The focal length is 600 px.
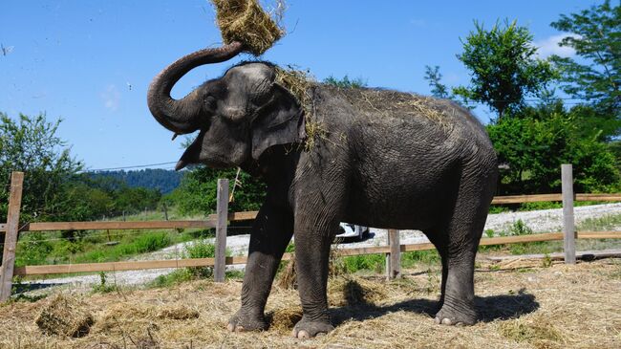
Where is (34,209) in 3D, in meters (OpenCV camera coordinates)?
(-10.36, 1.33, 22.44)

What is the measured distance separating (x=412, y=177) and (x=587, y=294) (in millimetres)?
3508

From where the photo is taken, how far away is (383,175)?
6.16 metres

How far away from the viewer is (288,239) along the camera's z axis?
6551 millimetres

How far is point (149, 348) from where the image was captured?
5156mm

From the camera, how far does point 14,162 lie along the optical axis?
2566cm

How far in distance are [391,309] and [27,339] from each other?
160 inches

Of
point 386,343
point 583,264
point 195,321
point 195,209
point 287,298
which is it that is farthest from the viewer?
point 195,209

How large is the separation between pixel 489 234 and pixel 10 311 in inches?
493

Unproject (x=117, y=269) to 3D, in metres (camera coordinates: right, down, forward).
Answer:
(-3.13, 1.53, 9.66)

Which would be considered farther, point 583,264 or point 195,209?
point 195,209

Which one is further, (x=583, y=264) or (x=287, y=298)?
(x=583, y=264)

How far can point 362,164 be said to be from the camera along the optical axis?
610cm

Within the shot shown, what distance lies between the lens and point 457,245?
6.51m

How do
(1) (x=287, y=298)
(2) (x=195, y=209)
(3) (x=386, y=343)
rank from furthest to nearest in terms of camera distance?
(2) (x=195, y=209) > (1) (x=287, y=298) > (3) (x=386, y=343)

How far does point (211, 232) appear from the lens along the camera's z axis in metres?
25.2

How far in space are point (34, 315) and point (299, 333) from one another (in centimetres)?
342

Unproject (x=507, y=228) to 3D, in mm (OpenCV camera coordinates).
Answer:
(6204, 1682, 18766)

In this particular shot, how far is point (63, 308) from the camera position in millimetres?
6086

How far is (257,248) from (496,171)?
9.20ft

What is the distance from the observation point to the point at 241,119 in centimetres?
582

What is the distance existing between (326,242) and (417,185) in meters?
1.18

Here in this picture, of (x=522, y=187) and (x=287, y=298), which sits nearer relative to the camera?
(x=287, y=298)
